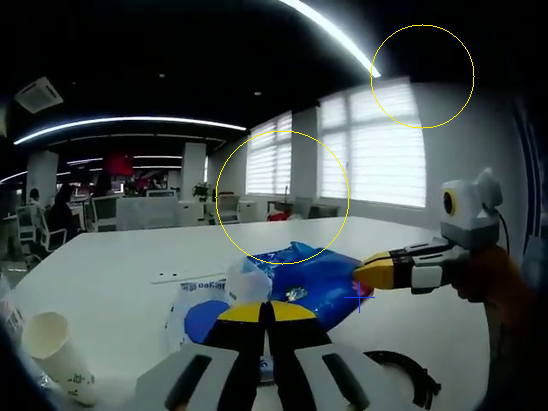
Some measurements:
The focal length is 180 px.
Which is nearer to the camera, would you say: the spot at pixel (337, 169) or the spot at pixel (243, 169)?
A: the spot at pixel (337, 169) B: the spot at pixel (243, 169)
A

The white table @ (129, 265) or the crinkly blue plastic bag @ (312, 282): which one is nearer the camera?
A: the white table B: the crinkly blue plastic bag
B

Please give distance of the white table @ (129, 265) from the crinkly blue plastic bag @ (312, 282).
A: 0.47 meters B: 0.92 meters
A

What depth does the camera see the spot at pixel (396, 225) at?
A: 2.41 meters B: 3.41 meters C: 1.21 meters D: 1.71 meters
C

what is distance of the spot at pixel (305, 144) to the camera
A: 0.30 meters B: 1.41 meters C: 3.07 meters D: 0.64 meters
C

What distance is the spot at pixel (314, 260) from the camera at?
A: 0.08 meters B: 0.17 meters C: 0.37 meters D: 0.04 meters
B

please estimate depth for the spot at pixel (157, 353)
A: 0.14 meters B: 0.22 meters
A

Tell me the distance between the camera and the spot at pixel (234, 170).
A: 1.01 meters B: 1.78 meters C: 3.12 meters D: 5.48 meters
D

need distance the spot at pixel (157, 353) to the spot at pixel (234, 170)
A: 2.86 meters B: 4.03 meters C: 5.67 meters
C

